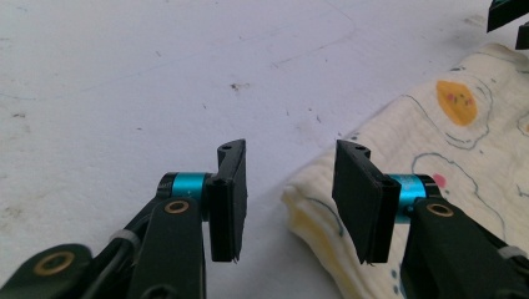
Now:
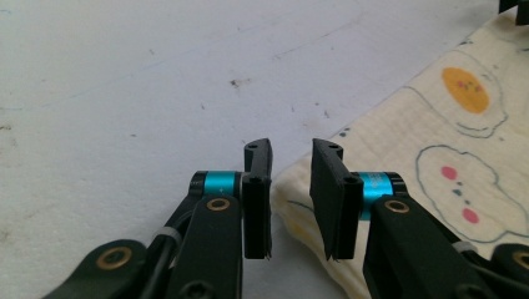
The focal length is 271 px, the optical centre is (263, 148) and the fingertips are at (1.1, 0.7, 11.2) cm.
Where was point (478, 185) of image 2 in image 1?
[461, 194]
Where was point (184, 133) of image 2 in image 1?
[186, 129]
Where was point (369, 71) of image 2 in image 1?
[360, 83]
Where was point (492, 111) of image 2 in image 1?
[476, 125]
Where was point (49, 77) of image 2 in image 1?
[61, 72]
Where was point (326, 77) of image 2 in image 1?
[319, 86]
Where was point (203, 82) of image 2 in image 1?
[206, 84]
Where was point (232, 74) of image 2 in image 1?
[233, 78]
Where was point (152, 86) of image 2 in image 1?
[158, 85]
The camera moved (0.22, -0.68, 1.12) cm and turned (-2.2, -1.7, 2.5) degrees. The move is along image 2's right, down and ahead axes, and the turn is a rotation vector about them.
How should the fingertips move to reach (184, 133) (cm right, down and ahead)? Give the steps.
In image 1: (186, 129)
Lens distortion: small
Without the rotation = (186, 129) rotated by (2.2, 1.7, -2.5) degrees = (193, 122)
Parallax in y = 122 − 133 = -11 px
Pixels from centre = 122 − 148 = -26 px
Depth = (focal length × move down − pixels from centre × move ahead) ÷ parallax = (271 × (-0.68) − (-26) × 1.12) ÷ (-11) = (-184.28 − (-29.12)) ÷ (-11) = -155.16 ÷ (-11) = 14.1 cm
Right of the camera = (x − centre x) × depth ÷ focal length = (184 − 263) × 14.1 ÷ 271 = -4.1 cm
Down from the camera = (y − centre y) × depth ÷ focal length = (133 − 148) × 14.1 ÷ 271 = -0.8 cm
From the fingertips = (right, down, depth) − fingertips = (-4.1, -0.8, 14.1) − (1.1, 0.7, 11.2) = (-5.2, -1.5, 2.9) cm
If I closed now, would that point be between the fingertips? no
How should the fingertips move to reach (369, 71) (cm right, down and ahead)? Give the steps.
In image 1: (360, 83)
Lens distortion: small
Without the rotation = (360, 83) rotated by (2.2, 1.7, -2.5) degrees = (367, 67)
Parallax in y = 67 − 71 = -4 px, too small to triangulate
Depth by eye ≈ 20.2 cm
Right of the camera = (x − centre x) × depth ÷ focal length = (369 − 263) × 20.2 ÷ 271 = 7.9 cm
Down from the camera = (y − centre y) × depth ÷ focal length = (71 − 148) × 20.2 ÷ 271 = -5.7 cm
From the fingertips = (right, down, depth) − fingertips = (7.9, -5.7, 20.2) − (1.1, 0.7, 11.2) = (6.8, -6.4, 9.0) cm
If I closed now, would that point be between the fingertips? no
